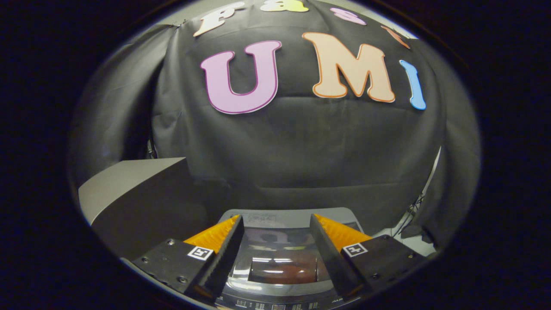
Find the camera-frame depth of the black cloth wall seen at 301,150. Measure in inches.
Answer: The depth is 18.0 in.
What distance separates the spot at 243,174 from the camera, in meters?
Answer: The camera is 0.533 m from the spot at 243,174.
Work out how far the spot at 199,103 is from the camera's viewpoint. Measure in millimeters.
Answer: The spot at 199,103 sits about 445 mm away.
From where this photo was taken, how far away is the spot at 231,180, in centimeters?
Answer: It's about 55.4 cm away.
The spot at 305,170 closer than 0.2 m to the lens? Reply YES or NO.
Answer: NO.
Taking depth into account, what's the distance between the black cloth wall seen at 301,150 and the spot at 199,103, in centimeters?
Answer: I'd say 44.0 cm.
